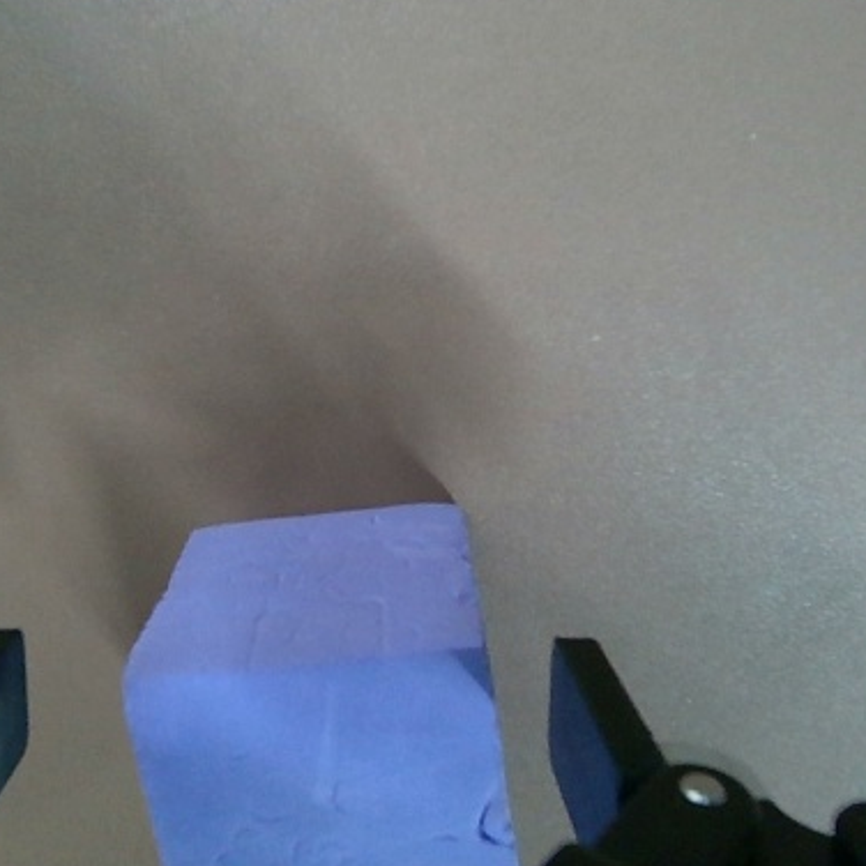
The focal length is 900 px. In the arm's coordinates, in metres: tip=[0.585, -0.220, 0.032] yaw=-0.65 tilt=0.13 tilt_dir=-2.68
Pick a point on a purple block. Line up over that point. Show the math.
Purple block: pixel (318, 705)
Going straight down, the gripper lands at: (289, 681)
Error right in the image ≈ 0.007 m
Error up in the image ≈ 0.010 m (measured in the arm's xy plane; from this camera angle, the point appears below the landing spot)
Image right, in the arm's axes = (cos(yaw), sin(yaw)) = (cos(-0.65), sin(-0.65)) = (0.796, -0.605)
Image up, in the arm's axes = (-sin(yaw), cos(yaw)) = (0.605, 0.796)
Move = error right × image right + error up × image up = 0.007 × (0.796, -0.605) + 0.010 × (0.605, 0.796) = (0.012, 0.004) m
New position = tip + move = (0.585, -0.220) + (0.012, 0.004) = (0.597, -0.216) m
Length of the move = √(0.012² + 0.004²) = 0.013 m
Lined up before the move (within 0.02 m)? 0.013 < 0.02, so yes
